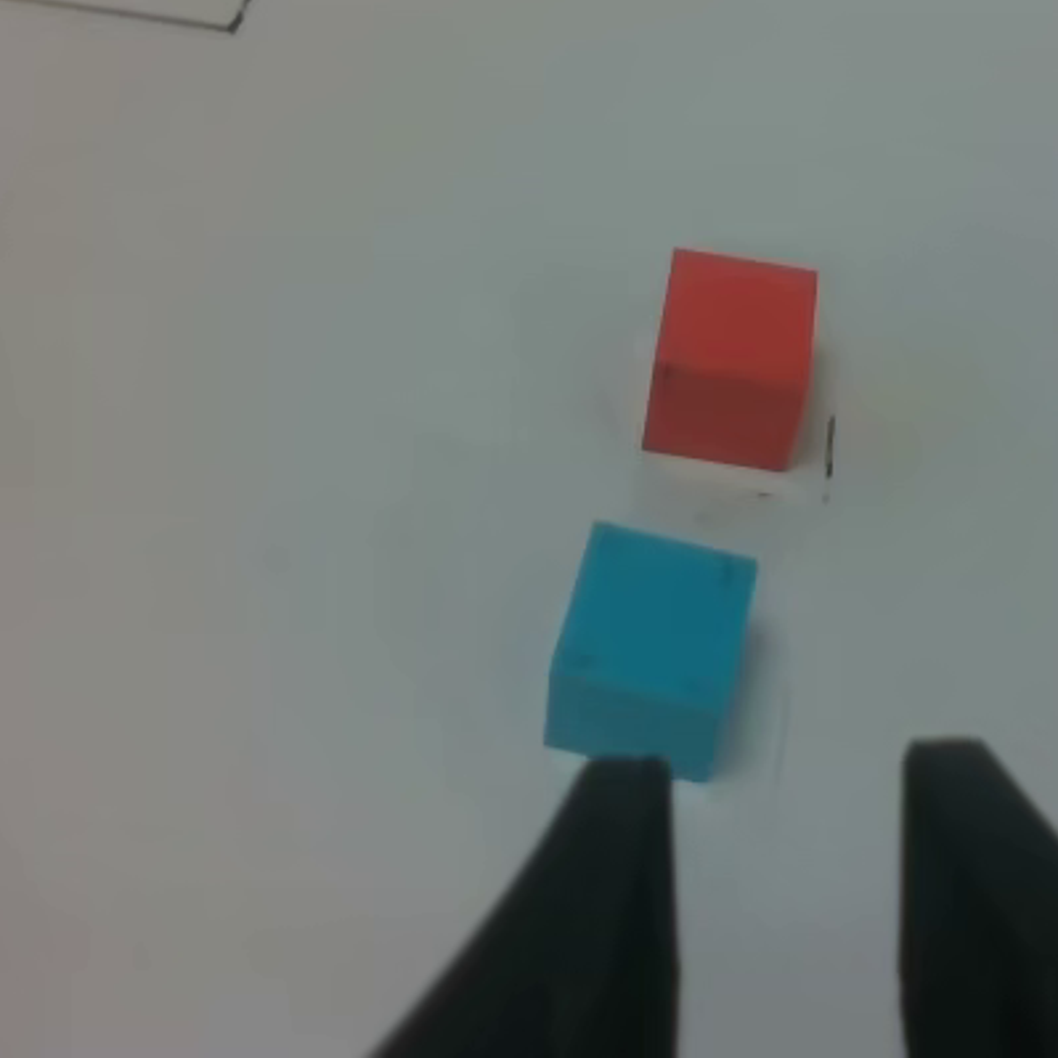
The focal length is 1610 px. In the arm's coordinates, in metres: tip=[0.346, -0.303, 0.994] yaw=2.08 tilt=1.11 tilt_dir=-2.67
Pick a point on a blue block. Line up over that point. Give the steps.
Blue block: pixel (656, 619)
Spot straight below the gripper: below the image
Offset right in the image ≈ 0.008 m
Offset up in the image ≈ 0.149 m
Image right, in the arm's axes = (cos(yaw), sin(yaw)) = (cos(2.08), sin(2.08)) = (-0.487, 0.873)
Image up, in the arm's axes = (-sin(yaw), cos(yaw)) = (-0.873, -0.487)
Move = offset right × image right + offset up × image up = 0.008 × (-0.487, 0.873) + 0.149 × (-0.873, -0.487) = (-0.134, -0.066) m
New position = tip + move = (0.346, -0.303) + (-0.134, -0.066) = (0.212, -0.369) m
Distance to move = √((-0.134)² + (-0.066)²) = 0.149 m
Lined up before moving (within 0.02 m)? 0.149 ≥ 0.02, so no
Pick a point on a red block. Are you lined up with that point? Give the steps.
Red block: pixel (733, 353)
Spot straight below the gripper: below the image
Offset right in the image ≈ 0.026 m
Offset up in the image ≈ 0.225 m
Image right, in the arm's axes = (cos(yaw), sin(yaw)) = (cos(2.08), sin(2.08)) = (-0.487, 0.873)
Image up, in the arm's axes = (-sin(yaw), cos(yaw)) = (-0.873, -0.487)
Move = offset right × image right + offset up × image up = 0.026 × (-0.487, 0.873) + 0.225 × (-0.873, -0.487) = (-0.209, -0.087) m
New position = tip + move = (0.346, -0.303) + (-0.209, -0.087) = (0.137, -0.390) m
Distance to move = √((-0.209)² + (-0.087)²) = 0.226 m
Lined up (within 0.02 m)? 0.226 ≥ 0.02, so no
